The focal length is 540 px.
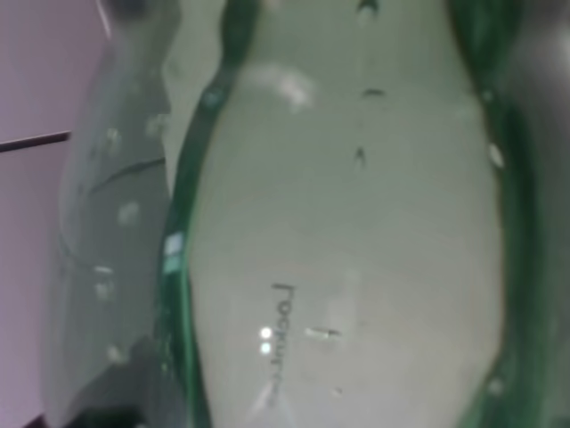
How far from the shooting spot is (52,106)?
410 mm

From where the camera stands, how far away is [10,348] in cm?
39.0

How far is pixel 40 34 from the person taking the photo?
400mm

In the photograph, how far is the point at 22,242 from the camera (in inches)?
15.70

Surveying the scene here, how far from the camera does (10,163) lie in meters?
0.395

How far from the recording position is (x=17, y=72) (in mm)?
398

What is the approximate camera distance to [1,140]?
0.393 metres

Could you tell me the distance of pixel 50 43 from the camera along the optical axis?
1.317ft
